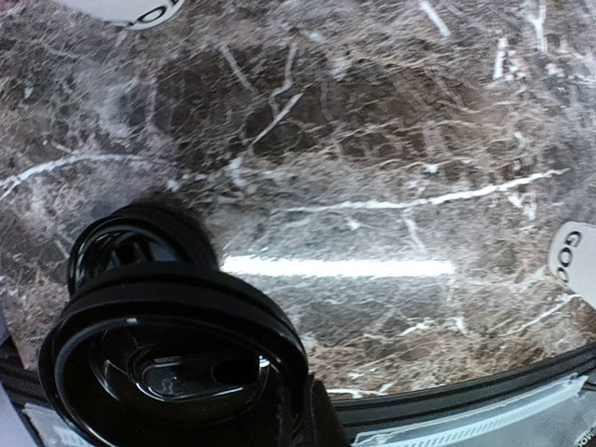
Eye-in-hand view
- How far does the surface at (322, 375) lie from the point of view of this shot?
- The surface at (322, 375) is at a depth of 10.2 inches.
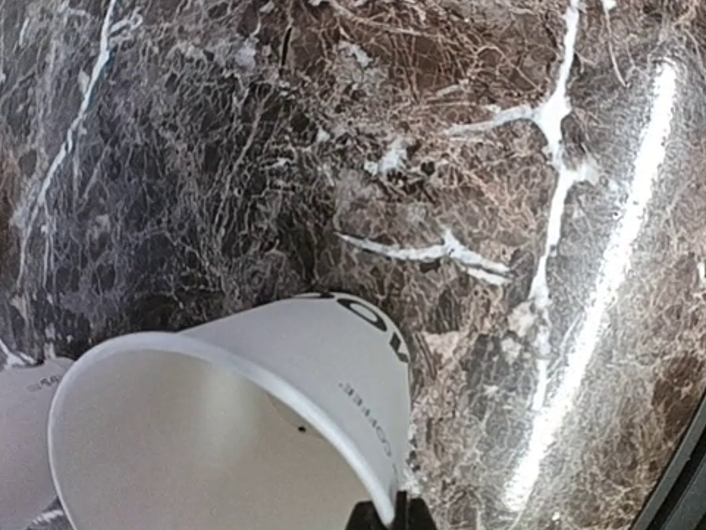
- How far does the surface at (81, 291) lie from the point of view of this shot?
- The surface at (81, 291) is at a depth of 9.7 inches.
